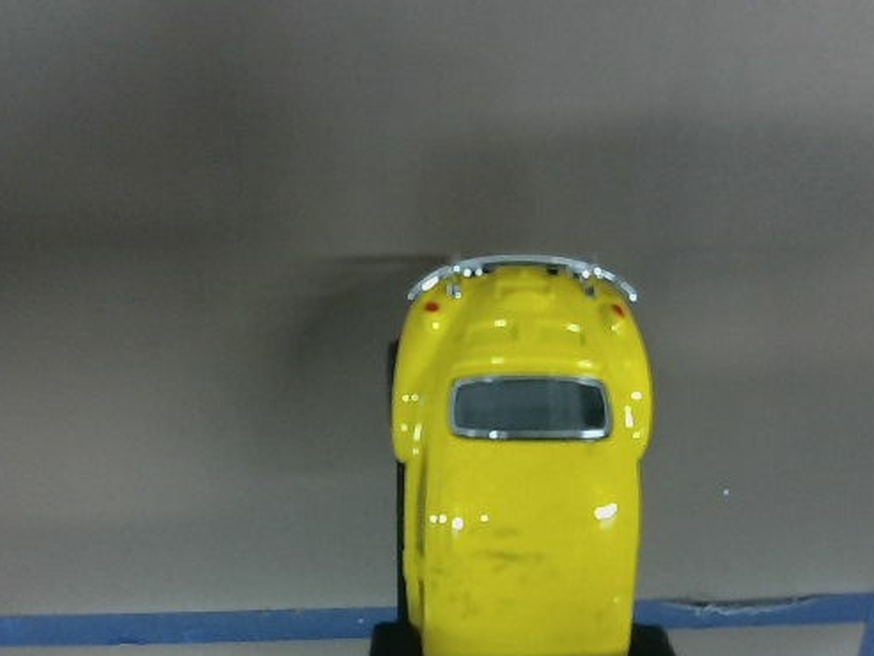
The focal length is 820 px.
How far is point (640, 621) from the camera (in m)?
0.217
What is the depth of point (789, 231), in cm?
17.1
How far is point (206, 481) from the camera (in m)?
0.192
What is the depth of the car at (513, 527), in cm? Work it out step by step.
Actual span ~ 4.1 cm
Endpoints: (401, 527), (639, 527)
Span in pixels = 639 - 401 = 238 px
Distance = focal length * actual span / span in pixels = 820 * 4.1 / 238 = 14.1 cm
